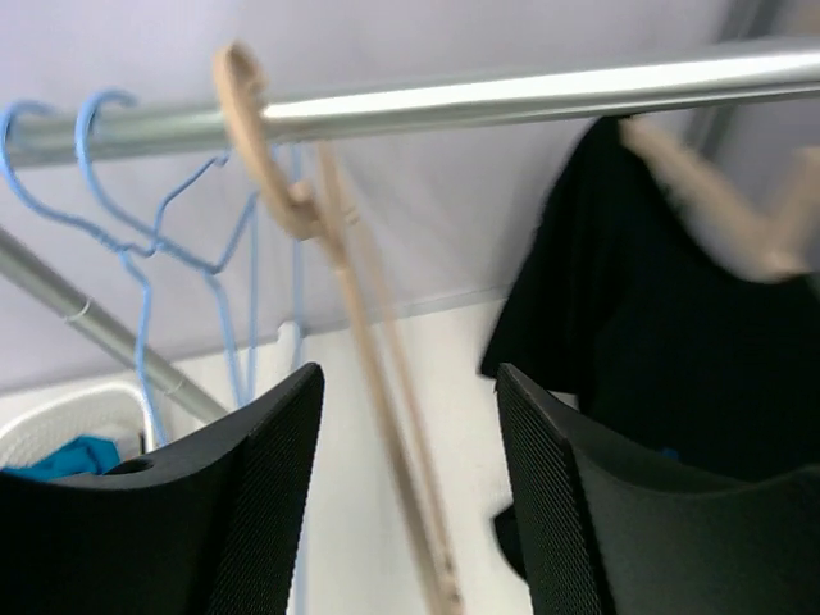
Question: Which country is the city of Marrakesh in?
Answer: Marrakesh is in Morocco.

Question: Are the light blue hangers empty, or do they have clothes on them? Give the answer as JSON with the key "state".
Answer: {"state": "empty"}

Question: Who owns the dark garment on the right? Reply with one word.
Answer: Unknown

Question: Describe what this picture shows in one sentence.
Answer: A metal clothes rail holds light blue hangers, a beige hanger and a black garment, with a white basket below on the left and two dark gripper fingers in the foreground.

Question: What is the forward (approach-axis) distance from the jaw tips to the black cotton t-shirt @ (x=641, y=333)?
Answer: 13.9 centimeters

